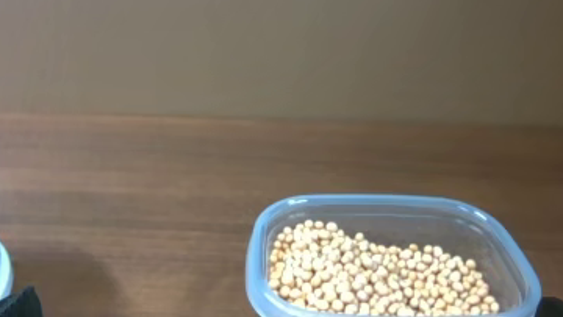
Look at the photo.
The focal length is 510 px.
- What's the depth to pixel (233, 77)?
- Roughly 61.5 cm
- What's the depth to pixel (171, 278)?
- Roughly 37.7 cm
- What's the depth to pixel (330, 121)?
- Roughly 63.9 cm
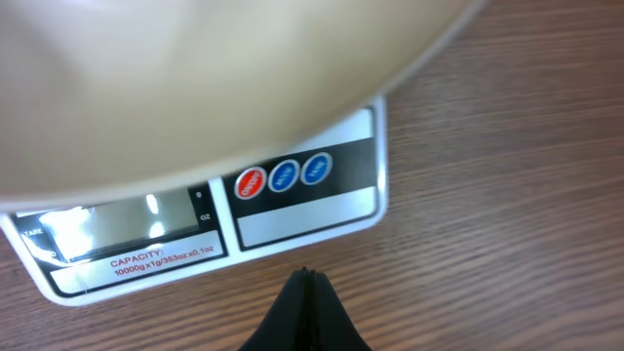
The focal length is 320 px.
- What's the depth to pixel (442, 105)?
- Roughly 16.7 cm
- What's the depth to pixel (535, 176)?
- Roughly 19.6 cm
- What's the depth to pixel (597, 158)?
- Roughly 20.5 cm
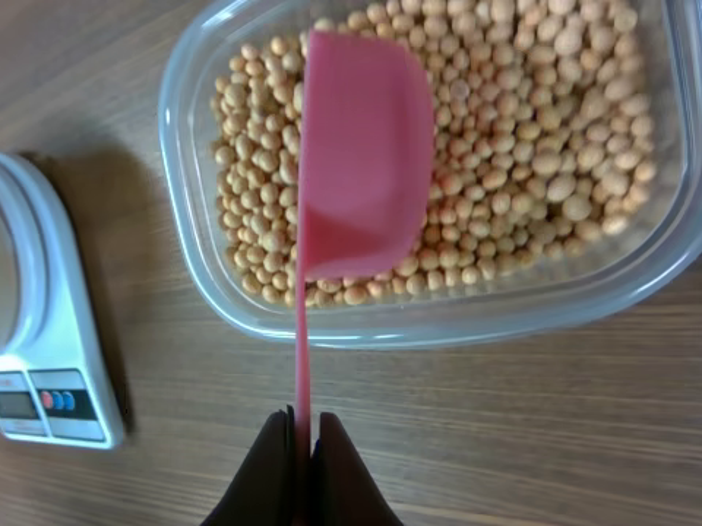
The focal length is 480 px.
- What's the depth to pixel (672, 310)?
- Roughly 17.4 cm
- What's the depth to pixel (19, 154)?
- Roughly 32.6 cm
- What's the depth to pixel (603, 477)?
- Roughly 19.2 cm
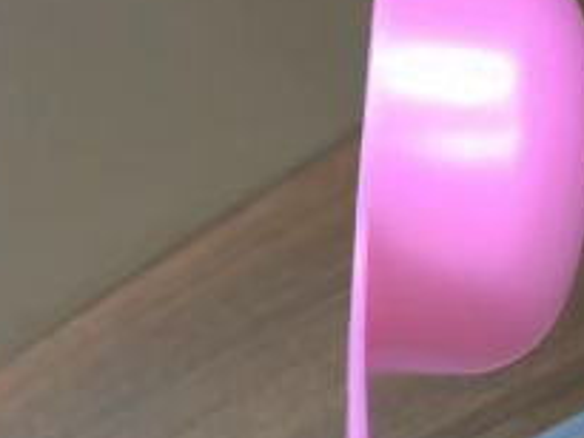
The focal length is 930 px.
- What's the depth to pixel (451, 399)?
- Roughly 49.9 cm
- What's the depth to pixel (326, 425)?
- Roughly 53.2 cm
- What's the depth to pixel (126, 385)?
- Roughly 62.7 cm
